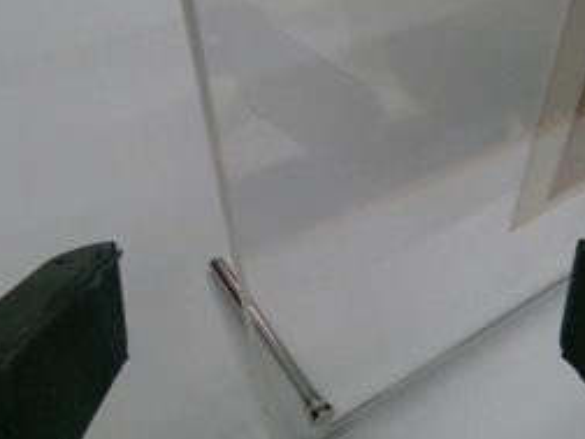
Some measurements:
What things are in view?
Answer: Clear panel, metal pin, white surface, dark gripper fingers
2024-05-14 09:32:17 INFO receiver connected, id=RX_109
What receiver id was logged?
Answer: The logged receiver id is RX_109.
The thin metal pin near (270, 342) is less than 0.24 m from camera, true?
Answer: yes
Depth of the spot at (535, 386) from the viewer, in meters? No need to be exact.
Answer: about 0.16 m
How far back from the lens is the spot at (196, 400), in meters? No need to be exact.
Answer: about 0.15 m
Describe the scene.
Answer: A clear, see-through panel stands over a plain white surface, with a shiny metal rod running through its lower corner. Dark gripper fingers show at the left and right edges. Part of a pale, brownish sheet is visible at the upper right.
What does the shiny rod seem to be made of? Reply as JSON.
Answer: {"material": "metal"}
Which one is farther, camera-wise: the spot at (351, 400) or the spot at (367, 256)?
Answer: the spot at (367, 256)
